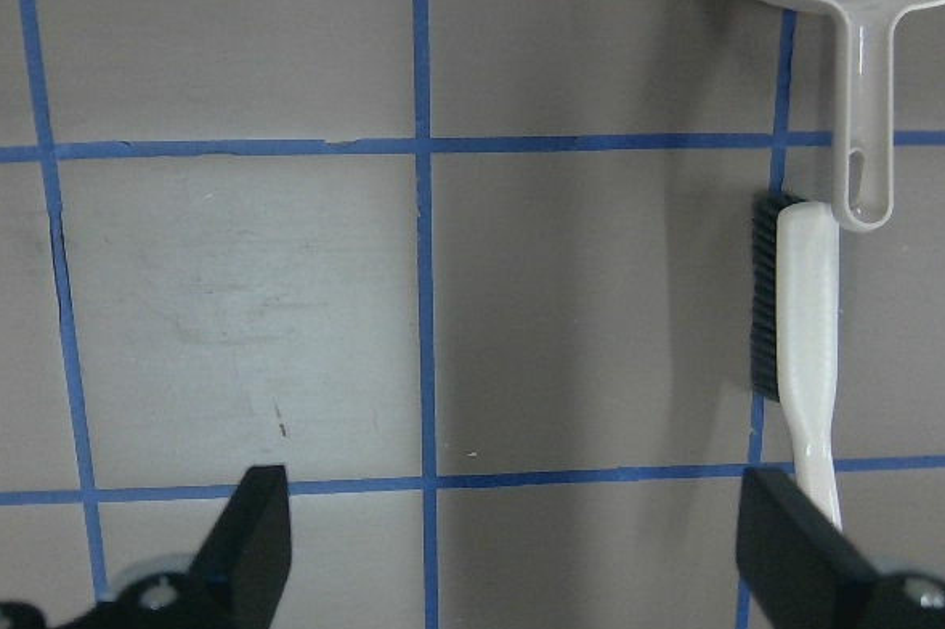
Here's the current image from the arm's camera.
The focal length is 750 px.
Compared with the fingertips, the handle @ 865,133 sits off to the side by 215 mm to the right.
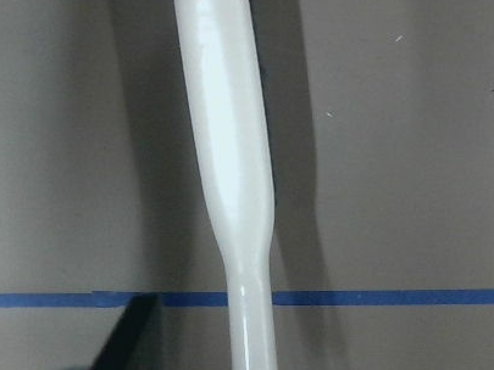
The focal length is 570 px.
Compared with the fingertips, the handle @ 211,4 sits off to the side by 53 mm to the left.
